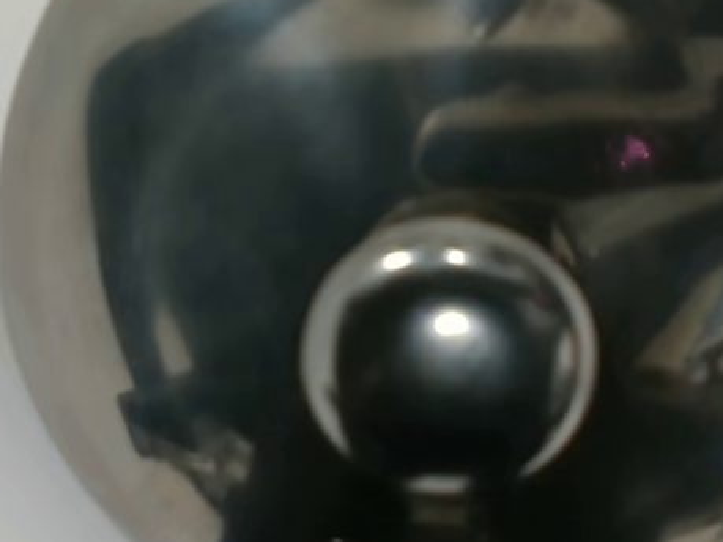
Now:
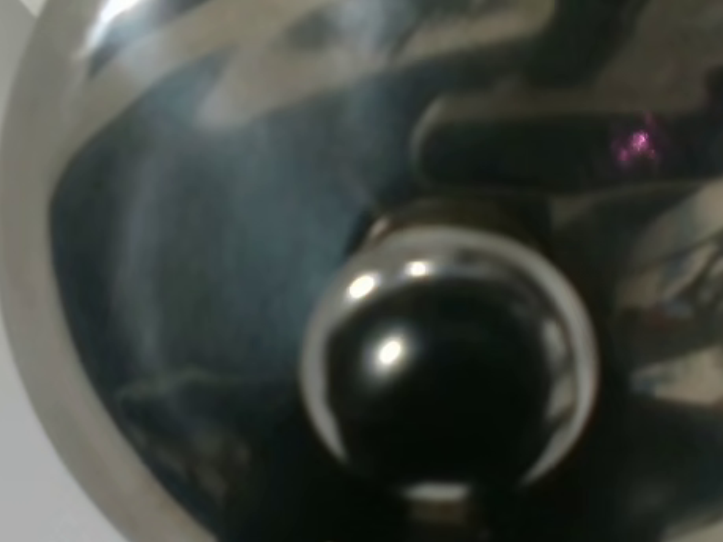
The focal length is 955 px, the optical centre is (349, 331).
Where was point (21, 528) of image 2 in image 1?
out of view
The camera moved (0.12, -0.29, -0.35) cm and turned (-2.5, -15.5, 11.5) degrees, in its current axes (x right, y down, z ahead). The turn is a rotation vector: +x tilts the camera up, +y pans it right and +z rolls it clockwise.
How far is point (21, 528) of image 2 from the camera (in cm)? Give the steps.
Match in image 1: out of view, so can't triangulate
Depth by eye ≈ 39.9 cm
